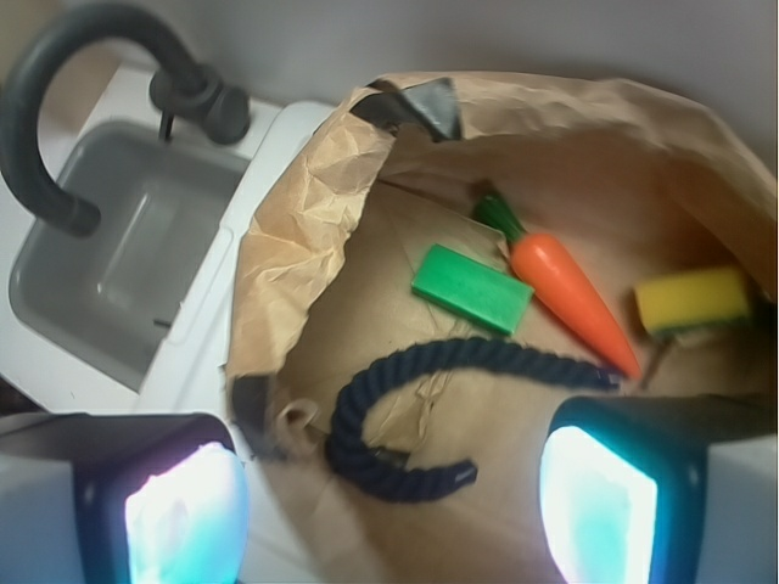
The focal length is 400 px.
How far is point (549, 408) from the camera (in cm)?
21.7
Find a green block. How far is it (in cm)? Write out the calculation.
Pixel: (455, 282)
Edge pixels: (420, 267), (523, 313)
Size in pixels = sqrt((523 - 420)^2 + (313 - 267)^2) = 113 px
Actual size: about 5.9 cm
Distance from the camera = focal length * actual size / size in pixels = 400 * 5.9 / 113 = 20.9 cm
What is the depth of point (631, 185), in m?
0.19
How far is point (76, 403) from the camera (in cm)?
27.3
